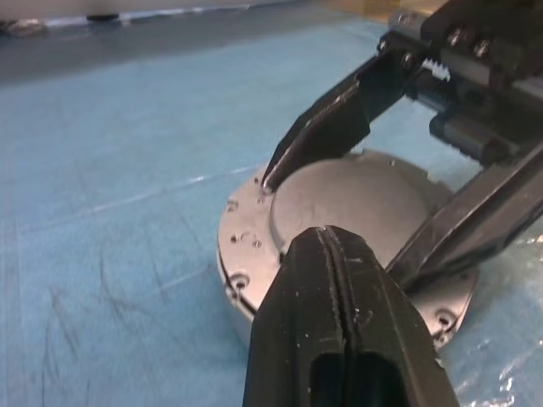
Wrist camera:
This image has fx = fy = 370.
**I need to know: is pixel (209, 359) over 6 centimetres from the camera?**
yes

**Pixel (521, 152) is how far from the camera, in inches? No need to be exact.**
around 4 inches

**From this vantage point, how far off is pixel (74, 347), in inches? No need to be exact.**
around 5 inches

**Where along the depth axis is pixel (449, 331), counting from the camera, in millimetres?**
around 103 millimetres

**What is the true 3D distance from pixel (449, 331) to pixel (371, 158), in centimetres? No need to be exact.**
around 7 centimetres

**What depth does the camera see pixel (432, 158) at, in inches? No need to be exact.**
around 9 inches

